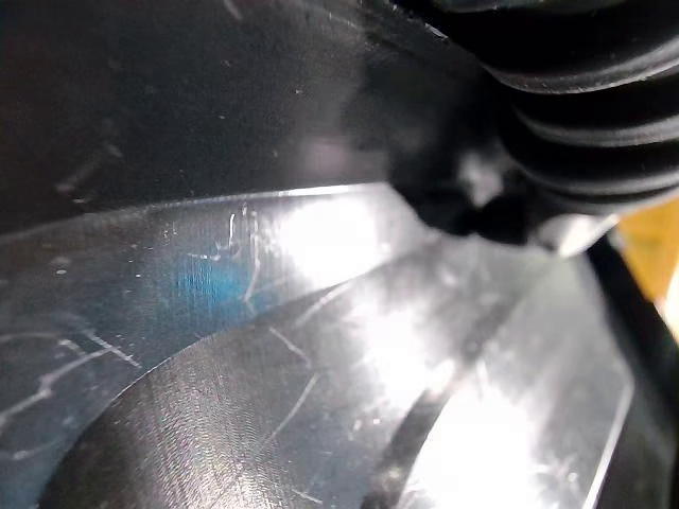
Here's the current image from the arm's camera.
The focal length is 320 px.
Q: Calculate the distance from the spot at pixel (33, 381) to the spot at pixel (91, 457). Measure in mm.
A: 28 mm
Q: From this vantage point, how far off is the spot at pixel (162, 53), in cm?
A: 6.1 cm
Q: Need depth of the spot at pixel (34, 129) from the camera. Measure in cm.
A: 9.4 cm
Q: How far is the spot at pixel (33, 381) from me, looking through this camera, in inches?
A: 3.7 in
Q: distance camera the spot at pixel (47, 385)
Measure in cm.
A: 9.6 cm
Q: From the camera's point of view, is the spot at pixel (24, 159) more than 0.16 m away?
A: no
